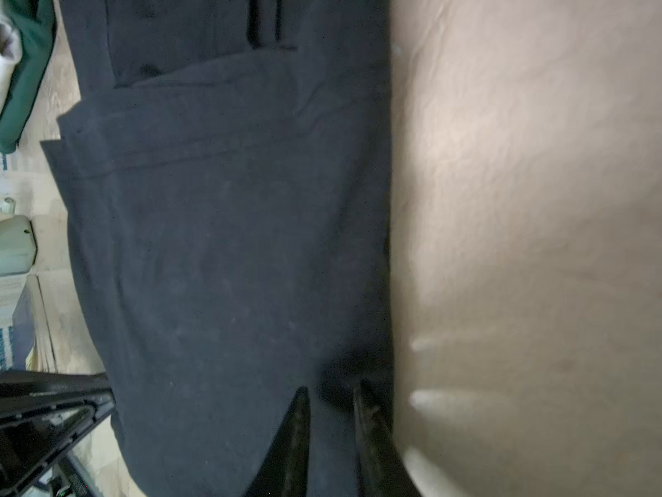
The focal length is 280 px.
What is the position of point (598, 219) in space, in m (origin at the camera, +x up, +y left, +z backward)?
(0.006, -0.060, -0.061)

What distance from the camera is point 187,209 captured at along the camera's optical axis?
123 mm

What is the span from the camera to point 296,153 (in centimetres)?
9.0

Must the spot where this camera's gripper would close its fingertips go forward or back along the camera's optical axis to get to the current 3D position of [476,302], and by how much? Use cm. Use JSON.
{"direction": "back", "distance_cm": 1.8}

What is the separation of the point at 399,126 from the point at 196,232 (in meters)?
0.09

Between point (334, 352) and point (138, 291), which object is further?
point (138, 291)

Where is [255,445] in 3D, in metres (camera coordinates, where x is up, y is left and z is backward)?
(-0.081, 0.033, -0.123)

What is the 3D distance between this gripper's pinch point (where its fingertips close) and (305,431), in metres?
0.02

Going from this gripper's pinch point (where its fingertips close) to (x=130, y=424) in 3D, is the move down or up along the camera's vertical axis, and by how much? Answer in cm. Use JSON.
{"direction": "down", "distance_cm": 6.2}

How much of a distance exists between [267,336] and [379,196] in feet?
0.22

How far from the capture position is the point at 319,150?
3.36 inches

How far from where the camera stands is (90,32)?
0.16 meters

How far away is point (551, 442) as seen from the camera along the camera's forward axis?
0.230 ft

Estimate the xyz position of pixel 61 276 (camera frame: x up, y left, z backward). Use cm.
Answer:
(-2.9, 30.1, -31.2)

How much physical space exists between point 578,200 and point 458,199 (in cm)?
2.5

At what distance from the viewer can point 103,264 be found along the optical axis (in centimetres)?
17.7

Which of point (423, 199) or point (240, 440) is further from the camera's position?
point (240, 440)

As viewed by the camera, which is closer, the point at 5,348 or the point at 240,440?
the point at 240,440

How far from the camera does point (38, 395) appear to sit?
184mm

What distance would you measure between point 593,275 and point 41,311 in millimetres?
542

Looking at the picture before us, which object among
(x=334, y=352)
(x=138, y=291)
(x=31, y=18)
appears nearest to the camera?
(x=334, y=352)

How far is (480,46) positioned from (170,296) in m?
0.15

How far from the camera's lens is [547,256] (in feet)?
0.22

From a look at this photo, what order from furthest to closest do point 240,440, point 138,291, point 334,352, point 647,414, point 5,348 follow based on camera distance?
point 5,348, point 138,291, point 240,440, point 334,352, point 647,414

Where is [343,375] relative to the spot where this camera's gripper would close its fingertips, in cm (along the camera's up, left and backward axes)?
(0.8, -0.5, -0.4)

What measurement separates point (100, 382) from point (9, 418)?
0.146ft

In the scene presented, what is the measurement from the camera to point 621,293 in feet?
0.20
